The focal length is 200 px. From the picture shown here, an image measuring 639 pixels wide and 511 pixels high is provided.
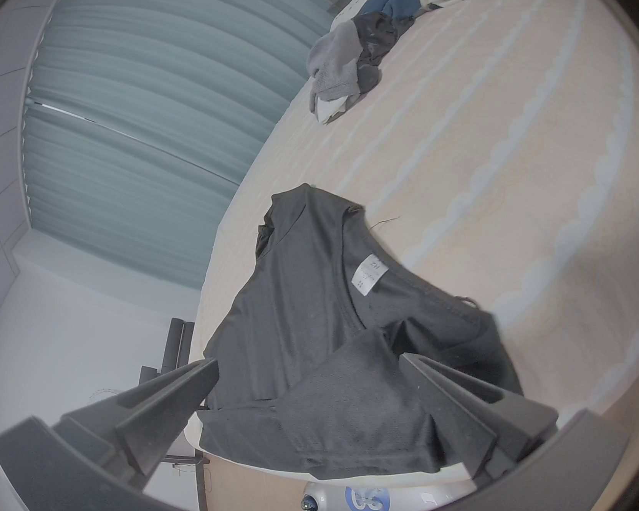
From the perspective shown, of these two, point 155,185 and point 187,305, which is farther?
point 187,305

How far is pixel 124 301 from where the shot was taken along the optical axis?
1624 mm

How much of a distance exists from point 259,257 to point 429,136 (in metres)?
0.35

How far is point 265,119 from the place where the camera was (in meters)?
1.31

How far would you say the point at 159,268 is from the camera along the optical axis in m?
1.99

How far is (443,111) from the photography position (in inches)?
6.52

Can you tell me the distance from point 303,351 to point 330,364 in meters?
0.06

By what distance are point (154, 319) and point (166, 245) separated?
880 millimetres

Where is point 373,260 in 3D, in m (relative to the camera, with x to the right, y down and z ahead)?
(0.046, 0.005, 0.169)

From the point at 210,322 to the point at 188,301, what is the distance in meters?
2.04

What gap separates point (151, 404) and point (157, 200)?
219.7 cm

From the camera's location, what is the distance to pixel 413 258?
154 millimetres

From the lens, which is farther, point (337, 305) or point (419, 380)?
point (337, 305)

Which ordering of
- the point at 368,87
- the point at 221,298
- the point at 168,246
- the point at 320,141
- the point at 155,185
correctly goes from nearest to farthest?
the point at 368,87
the point at 320,141
the point at 221,298
the point at 155,185
the point at 168,246

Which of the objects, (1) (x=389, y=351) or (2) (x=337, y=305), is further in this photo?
(2) (x=337, y=305)

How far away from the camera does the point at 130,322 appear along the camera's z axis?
1.57 m

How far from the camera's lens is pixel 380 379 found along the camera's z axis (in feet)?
0.39

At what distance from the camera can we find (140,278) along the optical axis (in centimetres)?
189.2

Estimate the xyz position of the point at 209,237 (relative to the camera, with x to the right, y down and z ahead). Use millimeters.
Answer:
(-1189, -206, 1958)

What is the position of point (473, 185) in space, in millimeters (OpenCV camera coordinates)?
(119, -54, 128)

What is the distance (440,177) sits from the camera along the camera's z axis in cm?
15.4

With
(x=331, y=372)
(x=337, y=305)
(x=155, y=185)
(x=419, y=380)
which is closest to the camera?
(x=419, y=380)

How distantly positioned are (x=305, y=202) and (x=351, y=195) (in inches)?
3.78
